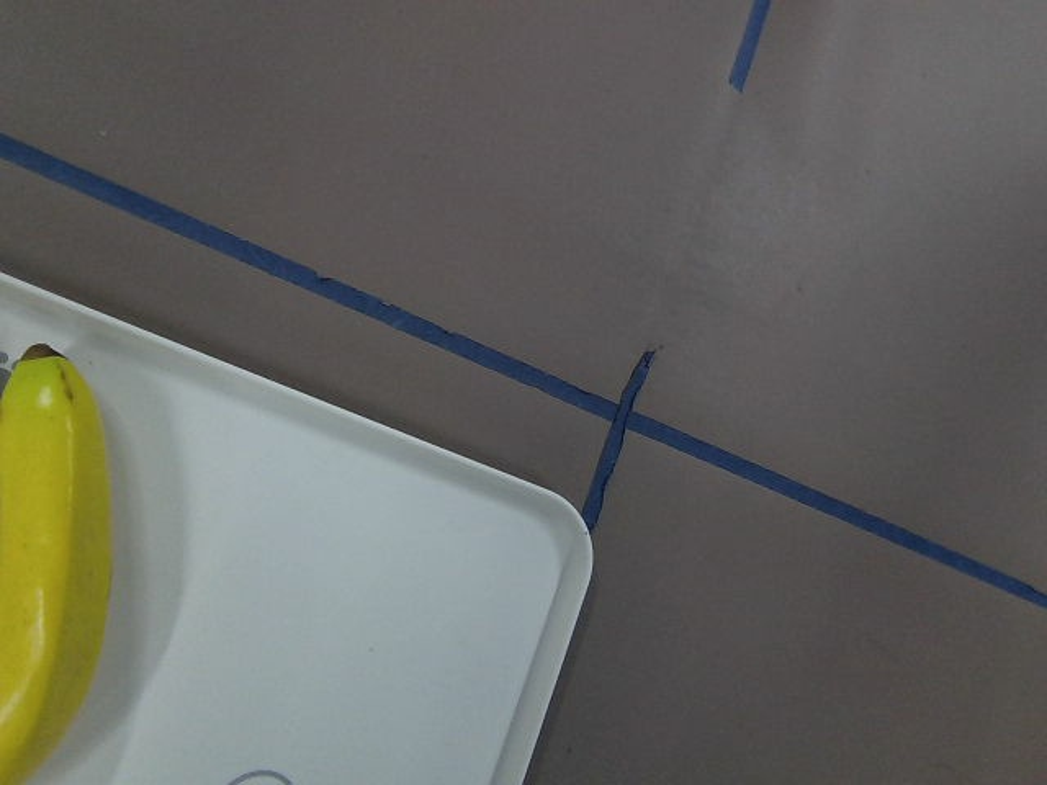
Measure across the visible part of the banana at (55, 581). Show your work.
True span ≈ 15.1 cm
Endpoints: (55, 352), (55, 746)
Span in pixels = 746 - 352 = 394 px
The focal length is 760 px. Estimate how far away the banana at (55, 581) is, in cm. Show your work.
Depth = focal length * true span / span in pixels = 760 * 15.1 / 394 = 29.1 cm
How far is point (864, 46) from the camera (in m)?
0.469
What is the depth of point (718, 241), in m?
0.423
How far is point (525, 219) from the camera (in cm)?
38.9
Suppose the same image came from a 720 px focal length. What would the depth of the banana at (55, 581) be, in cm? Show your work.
Depth = focal length * true span / span in pixels = 720 * 15.1 / 394 = 27.6 cm
